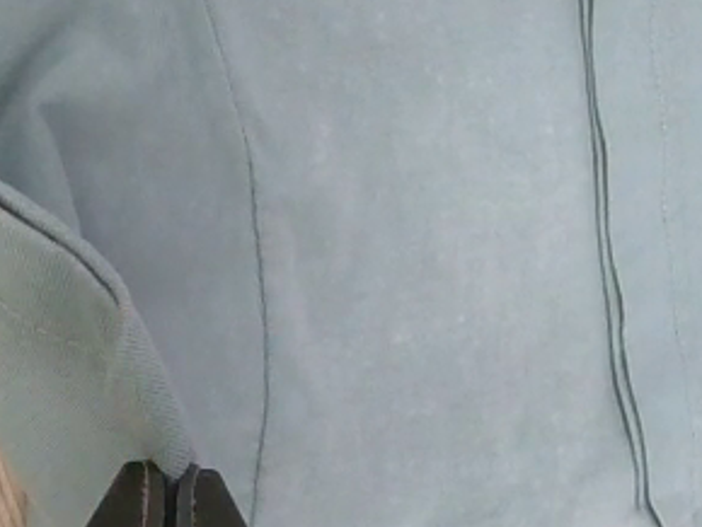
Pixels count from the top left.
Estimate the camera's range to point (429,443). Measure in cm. 27.7cm.
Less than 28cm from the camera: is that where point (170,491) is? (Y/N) Y.
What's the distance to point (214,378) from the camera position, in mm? 247mm.
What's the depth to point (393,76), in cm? 25.5cm.
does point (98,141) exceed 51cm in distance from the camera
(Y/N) N.
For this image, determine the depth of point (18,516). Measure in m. 0.230m.
